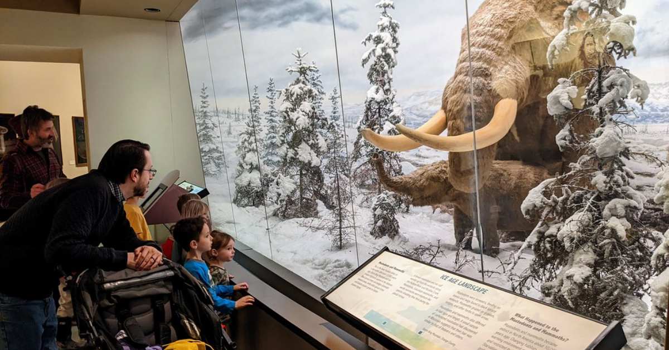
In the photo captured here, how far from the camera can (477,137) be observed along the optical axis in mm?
2119

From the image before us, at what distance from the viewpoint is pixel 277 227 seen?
405 centimetres

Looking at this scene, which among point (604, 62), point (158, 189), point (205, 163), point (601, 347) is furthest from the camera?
point (205, 163)

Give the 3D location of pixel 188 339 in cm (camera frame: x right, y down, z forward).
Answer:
(-67, 75, 244)

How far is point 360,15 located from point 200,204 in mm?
1924

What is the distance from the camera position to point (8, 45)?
228 inches

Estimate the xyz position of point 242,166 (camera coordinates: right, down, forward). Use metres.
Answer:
(-0.80, -0.08, 4.64)

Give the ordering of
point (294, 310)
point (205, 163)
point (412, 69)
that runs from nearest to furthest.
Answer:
point (412, 69), point (294, 310), point (205, 163)

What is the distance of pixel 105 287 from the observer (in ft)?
7.75

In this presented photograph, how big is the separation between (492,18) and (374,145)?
975mm

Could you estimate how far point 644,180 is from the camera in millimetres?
1606

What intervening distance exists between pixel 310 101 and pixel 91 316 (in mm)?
1763

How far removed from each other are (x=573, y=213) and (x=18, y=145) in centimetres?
422

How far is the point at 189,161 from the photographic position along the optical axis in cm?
638

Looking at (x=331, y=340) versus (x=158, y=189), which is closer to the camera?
(x=331, y=340)

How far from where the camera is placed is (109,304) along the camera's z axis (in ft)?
7.85

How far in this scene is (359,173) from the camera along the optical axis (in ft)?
9.64

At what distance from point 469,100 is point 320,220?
59.8 inches

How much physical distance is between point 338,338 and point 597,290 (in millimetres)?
1215

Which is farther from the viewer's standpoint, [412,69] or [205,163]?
[205,163]

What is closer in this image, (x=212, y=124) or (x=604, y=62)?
(x=604, y=62)

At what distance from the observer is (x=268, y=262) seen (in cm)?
418

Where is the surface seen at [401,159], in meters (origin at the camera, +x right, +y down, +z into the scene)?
(0.33, -0.07, 2.60)
